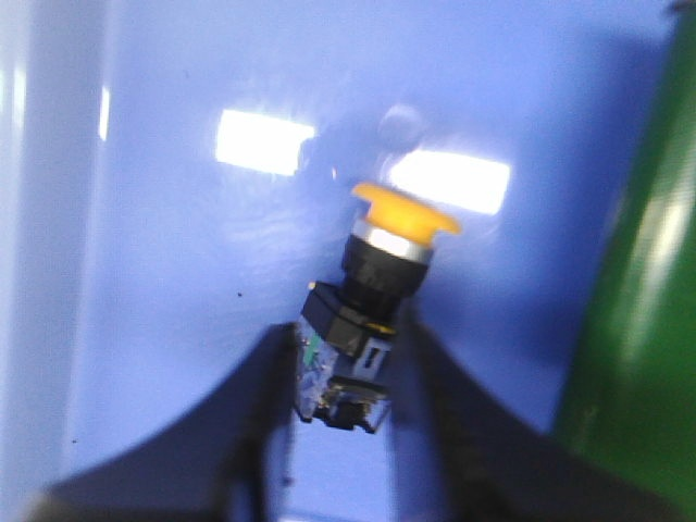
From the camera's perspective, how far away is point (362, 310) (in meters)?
0.18

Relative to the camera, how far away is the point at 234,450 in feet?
0.24

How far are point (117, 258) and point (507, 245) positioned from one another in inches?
5.95

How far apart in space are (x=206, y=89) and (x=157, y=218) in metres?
0.05

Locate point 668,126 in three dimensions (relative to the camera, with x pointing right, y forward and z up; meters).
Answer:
(0.081, 0.137, 0.028)

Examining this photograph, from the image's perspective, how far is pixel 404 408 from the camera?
112 millimetres

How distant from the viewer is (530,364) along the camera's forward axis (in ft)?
0.69

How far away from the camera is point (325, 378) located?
0.18 m

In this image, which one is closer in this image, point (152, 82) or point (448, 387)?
point (448, 387)

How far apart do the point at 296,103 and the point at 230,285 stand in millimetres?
75

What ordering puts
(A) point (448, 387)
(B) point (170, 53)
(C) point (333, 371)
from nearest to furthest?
1. (A) point (448, 387)
2. (C) point (333, 371)
3. (B) point (170, 53)

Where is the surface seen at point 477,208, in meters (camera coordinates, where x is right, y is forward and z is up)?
(0.049, 0.203, 0.011)

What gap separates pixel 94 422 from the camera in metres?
0.22

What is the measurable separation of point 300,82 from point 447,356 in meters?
0.13

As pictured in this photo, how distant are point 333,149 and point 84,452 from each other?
16.1 centimetres

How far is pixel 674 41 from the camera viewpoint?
0.14m

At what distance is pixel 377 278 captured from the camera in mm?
177

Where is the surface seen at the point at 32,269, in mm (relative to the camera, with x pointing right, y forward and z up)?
(-110, 186, -11)

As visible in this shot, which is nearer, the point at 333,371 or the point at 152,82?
the point at 333,371

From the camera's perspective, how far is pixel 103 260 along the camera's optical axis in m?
0.21

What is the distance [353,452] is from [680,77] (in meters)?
0.18

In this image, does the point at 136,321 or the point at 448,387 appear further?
the point at 136,321

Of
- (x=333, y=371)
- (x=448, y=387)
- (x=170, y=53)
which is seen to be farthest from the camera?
(x=170, y=53)
